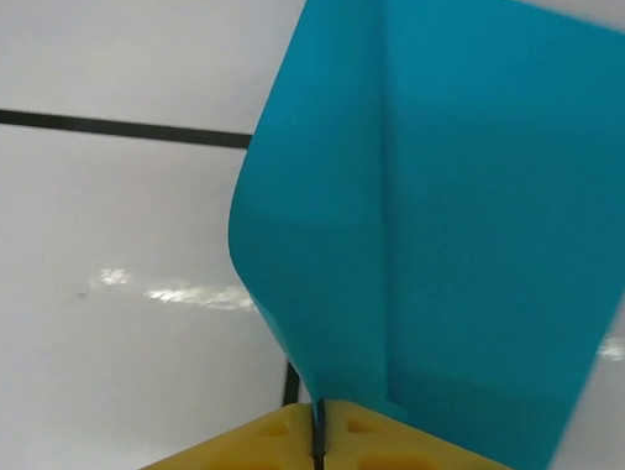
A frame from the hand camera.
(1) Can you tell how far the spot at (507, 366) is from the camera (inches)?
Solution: The spot at (507, 366) sits about 4.4 in away.
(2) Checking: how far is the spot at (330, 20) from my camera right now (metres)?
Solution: Looks like 0.117 m.
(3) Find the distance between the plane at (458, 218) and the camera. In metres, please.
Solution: That's 0.114 m.
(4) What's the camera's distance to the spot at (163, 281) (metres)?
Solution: Close to 0.119 m.
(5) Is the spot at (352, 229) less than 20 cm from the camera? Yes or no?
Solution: Yes
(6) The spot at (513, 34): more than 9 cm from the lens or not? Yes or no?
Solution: Yes
